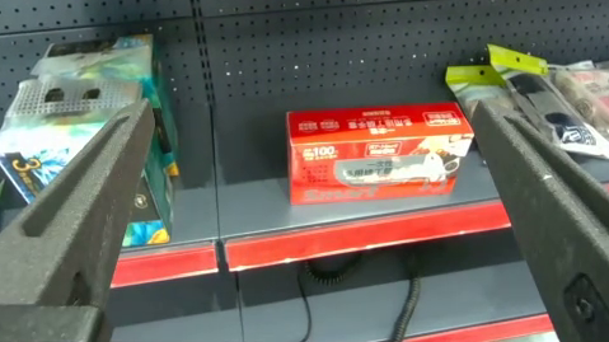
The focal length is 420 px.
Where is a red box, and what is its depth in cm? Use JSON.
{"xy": [382, 153], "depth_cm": 54.2}
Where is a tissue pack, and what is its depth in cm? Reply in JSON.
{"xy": [62, 108], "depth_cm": 44.6}
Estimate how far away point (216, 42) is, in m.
0.693
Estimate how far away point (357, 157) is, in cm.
54.3
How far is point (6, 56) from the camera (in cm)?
65.1
